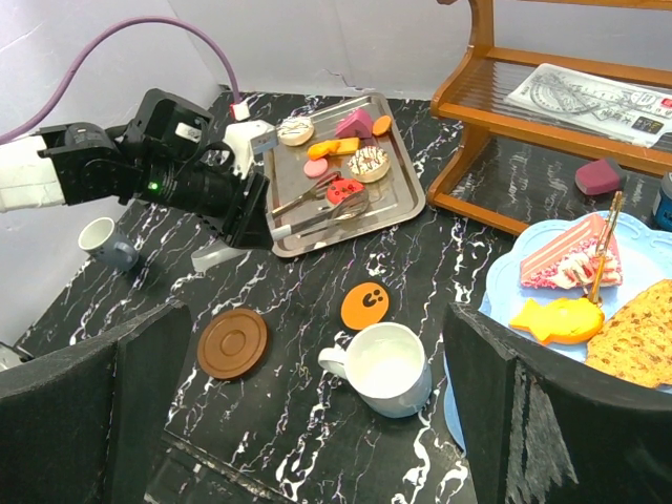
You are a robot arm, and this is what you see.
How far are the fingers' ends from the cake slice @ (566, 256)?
About 257 millimeters
